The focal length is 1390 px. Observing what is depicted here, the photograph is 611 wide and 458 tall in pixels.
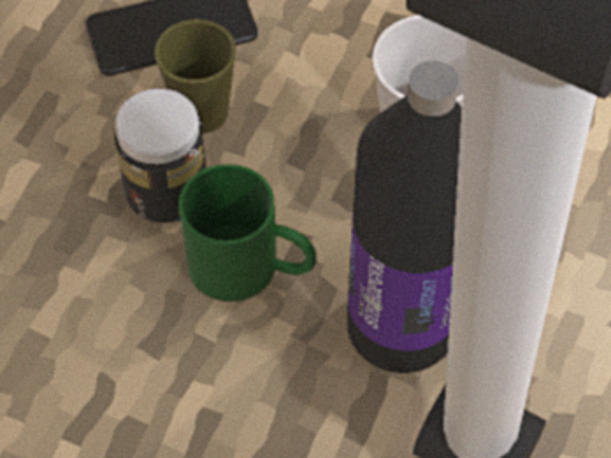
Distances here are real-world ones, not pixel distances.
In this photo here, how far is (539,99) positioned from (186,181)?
674 mm

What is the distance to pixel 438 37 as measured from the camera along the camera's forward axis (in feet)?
3.768

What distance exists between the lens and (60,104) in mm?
1213

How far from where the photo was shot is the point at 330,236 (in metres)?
1.143

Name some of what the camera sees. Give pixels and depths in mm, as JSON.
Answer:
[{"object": "jar", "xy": [158, 151], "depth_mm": 1063}, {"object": "cup", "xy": [195, 60], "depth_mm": 1187}, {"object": "mug", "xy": [232, 216], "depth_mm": 1132}]

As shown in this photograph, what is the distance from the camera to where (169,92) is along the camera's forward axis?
1.093 meters

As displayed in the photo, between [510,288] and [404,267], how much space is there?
13.41 inches

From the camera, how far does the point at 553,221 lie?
54.8 cm

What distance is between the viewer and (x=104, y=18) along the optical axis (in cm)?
125.4

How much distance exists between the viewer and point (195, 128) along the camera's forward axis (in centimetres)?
107.7

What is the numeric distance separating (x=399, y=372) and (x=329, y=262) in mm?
113

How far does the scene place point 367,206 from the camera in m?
0.908

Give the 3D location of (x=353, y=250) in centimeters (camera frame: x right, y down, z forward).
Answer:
(3.4, 1.5, 98.1)

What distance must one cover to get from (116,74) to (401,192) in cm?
43.4

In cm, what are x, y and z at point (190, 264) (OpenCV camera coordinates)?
(-9.0, 2.8, 109.2)
